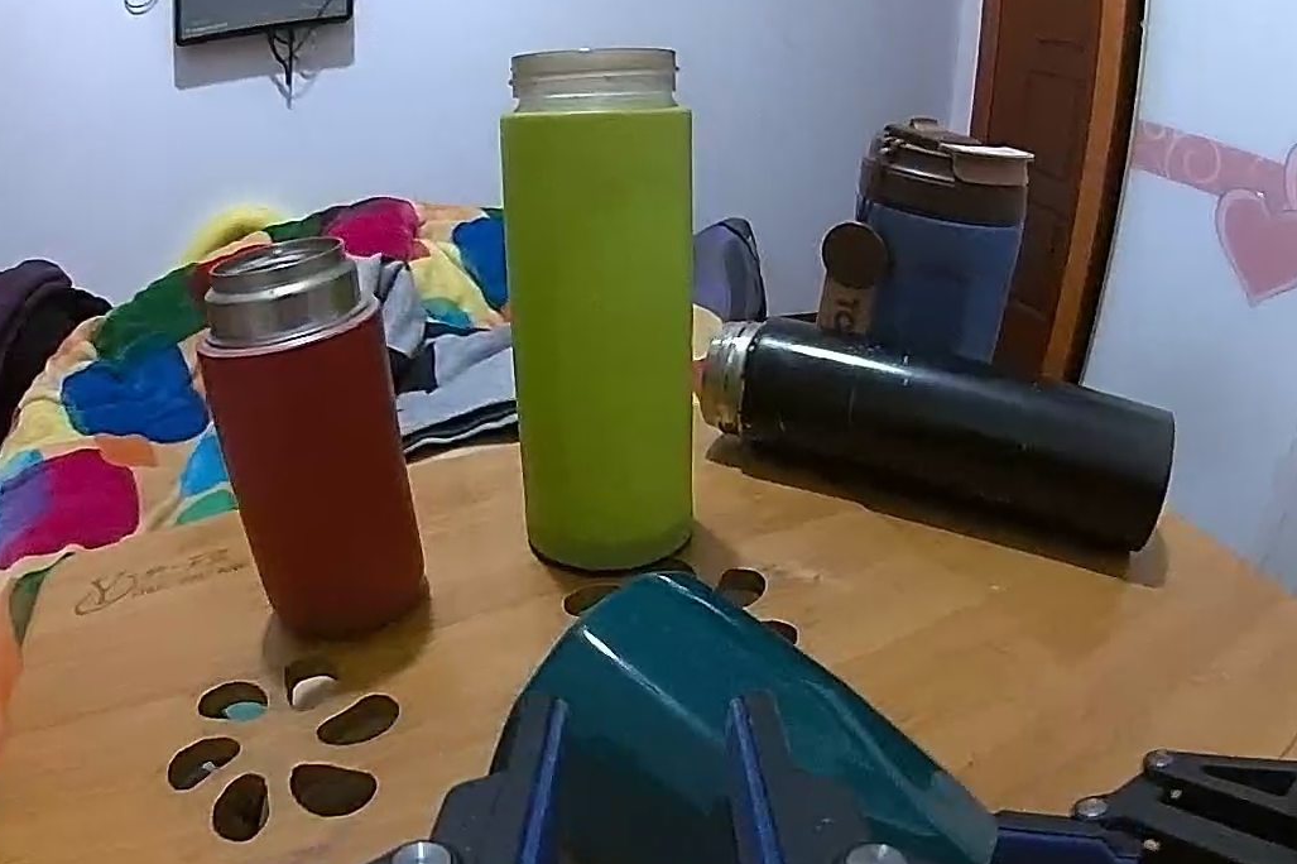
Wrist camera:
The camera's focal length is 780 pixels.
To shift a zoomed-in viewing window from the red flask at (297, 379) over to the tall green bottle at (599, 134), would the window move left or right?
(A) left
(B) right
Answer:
B
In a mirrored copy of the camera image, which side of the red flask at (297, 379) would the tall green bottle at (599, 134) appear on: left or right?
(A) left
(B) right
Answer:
A
